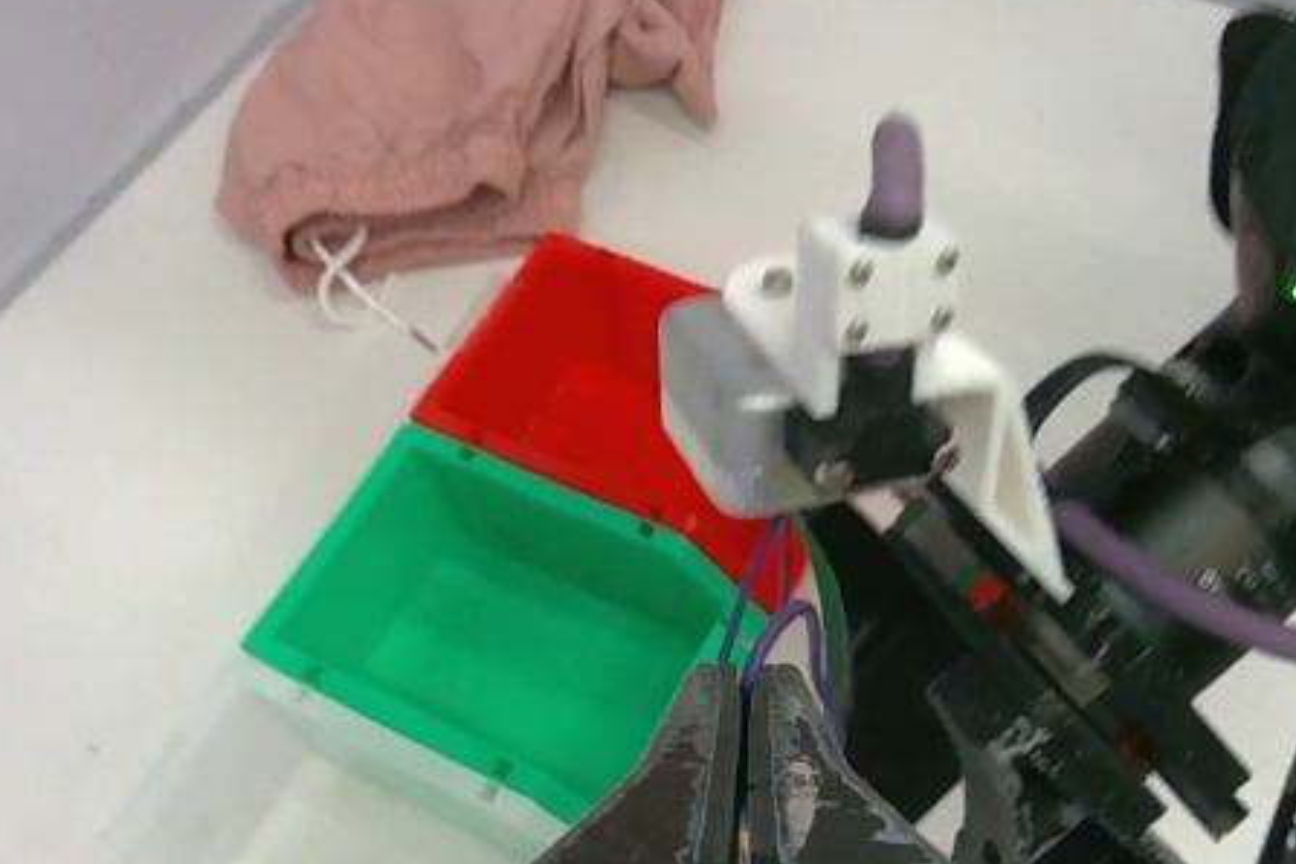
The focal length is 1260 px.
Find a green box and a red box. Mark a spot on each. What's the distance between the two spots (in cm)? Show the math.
Green box: at (500, 613), depth ≈ 58.4 cm
Red box: at (540, 395), depth ≈ 62.6 cm
Offset in the image plane ≈ 10.6 cm
Depth offset = 62.6 − 58.4 = 4.2 cm
Distance = √(offset in the image plane² + depth offset²) = √(10.6² + 4.2²) = 11.4 cm
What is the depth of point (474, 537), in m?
0.595
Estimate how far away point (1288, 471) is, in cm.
24.1
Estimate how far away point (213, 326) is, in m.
0.679
